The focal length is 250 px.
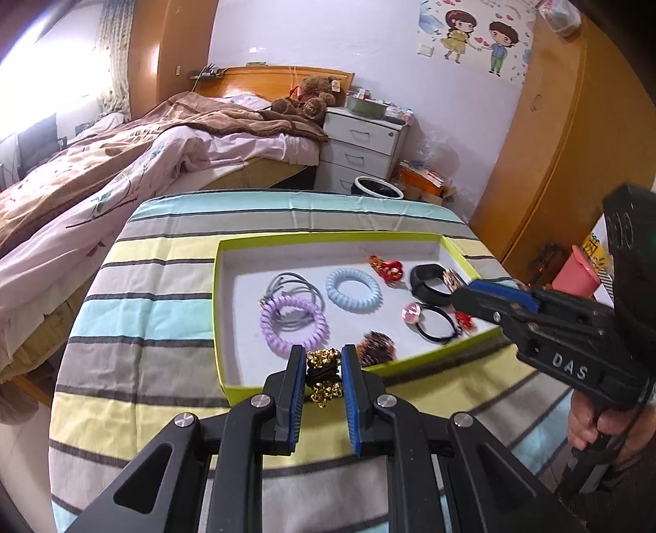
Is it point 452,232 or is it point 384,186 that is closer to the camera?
point 452,232

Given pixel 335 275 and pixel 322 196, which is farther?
pixel 322 196

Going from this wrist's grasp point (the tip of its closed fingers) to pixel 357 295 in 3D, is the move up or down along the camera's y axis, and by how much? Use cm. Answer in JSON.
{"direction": "up", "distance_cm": 2.6}

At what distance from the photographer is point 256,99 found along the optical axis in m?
1.327

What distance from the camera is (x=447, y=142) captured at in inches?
50.45

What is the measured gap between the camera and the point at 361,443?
0.063m

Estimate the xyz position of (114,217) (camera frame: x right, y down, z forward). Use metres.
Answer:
(-0.481, -0.157, 0.407)

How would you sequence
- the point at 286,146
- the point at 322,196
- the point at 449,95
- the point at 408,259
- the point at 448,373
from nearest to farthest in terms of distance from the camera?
the point at 448,373 < the point at 408,259 < the point at 322,196 < the point at 286,146 < the point at 449,95

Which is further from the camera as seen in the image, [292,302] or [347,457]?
[292,302]

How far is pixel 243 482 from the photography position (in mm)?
42

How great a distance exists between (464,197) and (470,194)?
4.8cm

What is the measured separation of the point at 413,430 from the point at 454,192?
1.711 metres

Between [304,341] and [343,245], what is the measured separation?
0.127 meters

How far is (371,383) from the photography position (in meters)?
0.090

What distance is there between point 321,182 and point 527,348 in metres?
1.400

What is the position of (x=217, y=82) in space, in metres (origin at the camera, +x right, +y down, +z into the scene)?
(-0.918, -1.731, 1.459)

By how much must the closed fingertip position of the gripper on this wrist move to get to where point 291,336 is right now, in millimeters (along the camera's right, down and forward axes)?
(-27, 6, 70)

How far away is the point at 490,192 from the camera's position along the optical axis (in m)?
1.214

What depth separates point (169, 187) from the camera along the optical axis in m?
0.582

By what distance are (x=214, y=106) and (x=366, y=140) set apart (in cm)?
108.9

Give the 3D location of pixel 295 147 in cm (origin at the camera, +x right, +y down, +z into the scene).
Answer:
(-13.4, -63.0, 101.1)

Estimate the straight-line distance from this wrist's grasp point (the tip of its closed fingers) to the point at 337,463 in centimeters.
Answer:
8.3

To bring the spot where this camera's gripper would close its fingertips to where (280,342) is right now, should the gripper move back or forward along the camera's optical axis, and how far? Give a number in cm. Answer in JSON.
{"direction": "forward", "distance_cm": 5.5}

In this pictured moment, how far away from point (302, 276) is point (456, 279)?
0.481ft

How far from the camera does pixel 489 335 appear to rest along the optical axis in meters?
0.224

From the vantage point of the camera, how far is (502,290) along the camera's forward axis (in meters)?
0.149

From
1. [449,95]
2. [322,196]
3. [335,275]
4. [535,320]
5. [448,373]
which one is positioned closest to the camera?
[535,320]
